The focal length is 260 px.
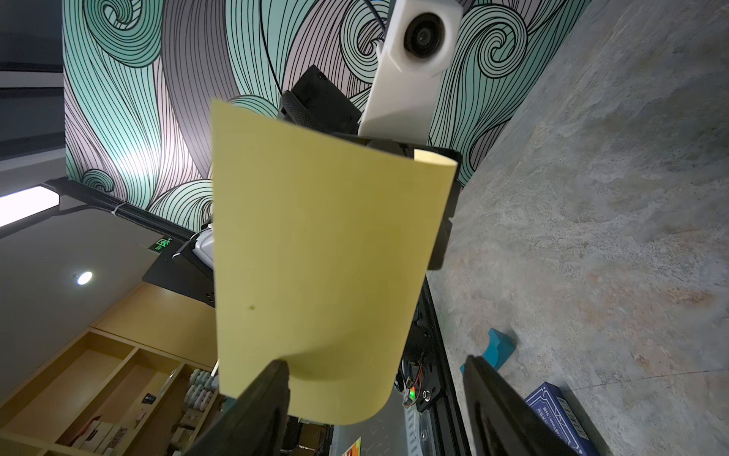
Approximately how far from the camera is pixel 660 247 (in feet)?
0.766

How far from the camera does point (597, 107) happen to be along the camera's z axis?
0.360 metres

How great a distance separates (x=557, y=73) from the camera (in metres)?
0.473

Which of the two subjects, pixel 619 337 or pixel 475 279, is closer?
pixel 619 337

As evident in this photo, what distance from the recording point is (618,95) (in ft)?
1.108

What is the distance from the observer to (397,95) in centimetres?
16.4

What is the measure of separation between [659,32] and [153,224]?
3.551ft

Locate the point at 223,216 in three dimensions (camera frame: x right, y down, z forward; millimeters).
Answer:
(-44, -2, 77)

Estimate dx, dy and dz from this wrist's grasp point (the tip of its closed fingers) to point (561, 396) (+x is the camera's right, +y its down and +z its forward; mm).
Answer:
(185, 106, 154)

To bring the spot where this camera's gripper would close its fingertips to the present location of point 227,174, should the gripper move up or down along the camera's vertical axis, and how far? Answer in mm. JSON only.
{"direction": "up", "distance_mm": 64}

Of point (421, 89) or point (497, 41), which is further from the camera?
point (497, 41)

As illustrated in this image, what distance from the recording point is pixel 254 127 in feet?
0.221

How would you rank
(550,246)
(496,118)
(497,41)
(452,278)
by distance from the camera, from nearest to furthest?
(550,246), (452,278), (497,41), (496,118)

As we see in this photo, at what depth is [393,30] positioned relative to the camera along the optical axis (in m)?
0.141

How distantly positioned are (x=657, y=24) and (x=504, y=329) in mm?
416

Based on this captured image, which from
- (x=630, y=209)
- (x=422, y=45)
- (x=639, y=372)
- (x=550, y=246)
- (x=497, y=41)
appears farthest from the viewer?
(x=497, y=41)

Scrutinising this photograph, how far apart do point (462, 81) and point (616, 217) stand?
433 mm

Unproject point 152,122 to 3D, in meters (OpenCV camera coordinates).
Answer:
(-0.536, -0.235, 0.625)

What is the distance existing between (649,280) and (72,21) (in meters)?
1.028

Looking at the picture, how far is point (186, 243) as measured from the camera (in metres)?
0.357

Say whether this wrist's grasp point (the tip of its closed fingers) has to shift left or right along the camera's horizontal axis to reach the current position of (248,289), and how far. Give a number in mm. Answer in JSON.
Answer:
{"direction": "left", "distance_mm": 42}

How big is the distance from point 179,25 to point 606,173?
800mm

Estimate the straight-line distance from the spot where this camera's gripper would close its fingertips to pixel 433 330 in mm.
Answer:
445

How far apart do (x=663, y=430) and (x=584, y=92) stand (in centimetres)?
40.9

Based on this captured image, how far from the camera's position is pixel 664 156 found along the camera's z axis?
0.851ft

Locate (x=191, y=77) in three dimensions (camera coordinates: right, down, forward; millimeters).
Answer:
(-410, -313, 581)

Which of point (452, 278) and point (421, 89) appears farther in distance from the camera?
point (452, 278)
